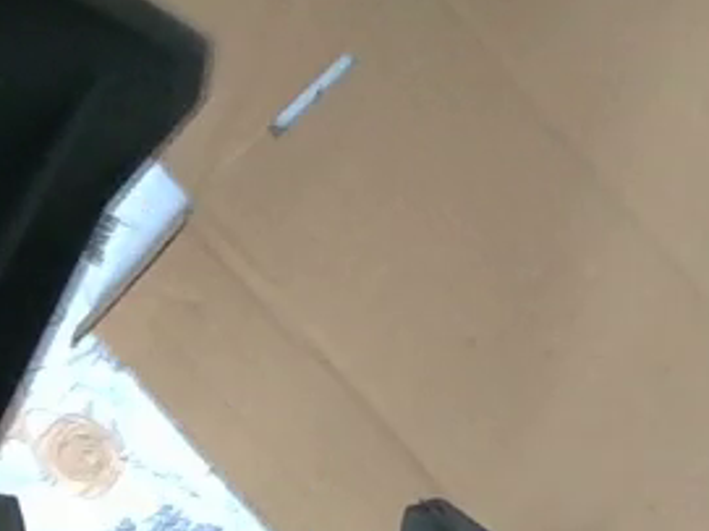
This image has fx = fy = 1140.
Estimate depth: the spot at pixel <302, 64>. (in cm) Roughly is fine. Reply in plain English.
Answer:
Approximately 32 centimeters.
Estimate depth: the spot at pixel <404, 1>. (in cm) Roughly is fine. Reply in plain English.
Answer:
Approximately 32 centimeters.
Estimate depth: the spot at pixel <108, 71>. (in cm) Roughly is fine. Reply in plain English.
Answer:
Approximately 13 centimeters.
